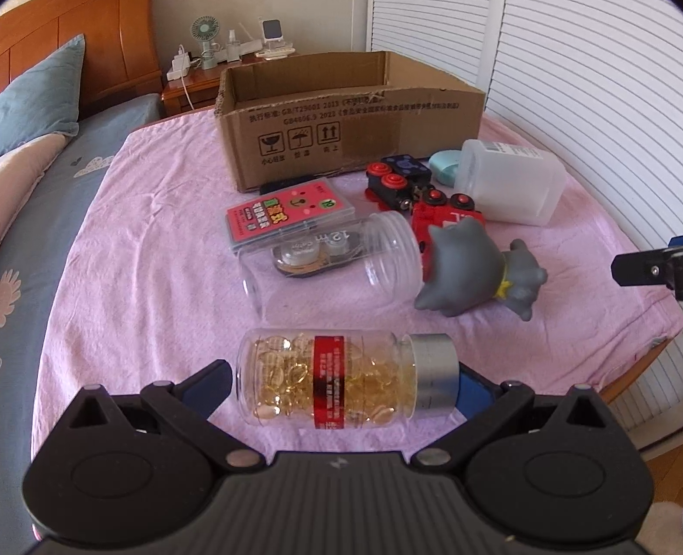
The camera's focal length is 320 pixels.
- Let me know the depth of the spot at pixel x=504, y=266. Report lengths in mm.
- The spot at pixel x=504, y=266 sits about 166mm away.
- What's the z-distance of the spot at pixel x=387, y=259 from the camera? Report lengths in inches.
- 6.8in, roughly.
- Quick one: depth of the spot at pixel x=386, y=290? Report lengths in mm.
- That's 198mm.
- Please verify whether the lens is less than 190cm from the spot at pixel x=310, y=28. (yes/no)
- yes
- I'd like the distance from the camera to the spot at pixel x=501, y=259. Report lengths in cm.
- It's 16.6cm away.
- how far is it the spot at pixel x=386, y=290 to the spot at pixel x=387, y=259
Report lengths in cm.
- About 3.0cm apart.
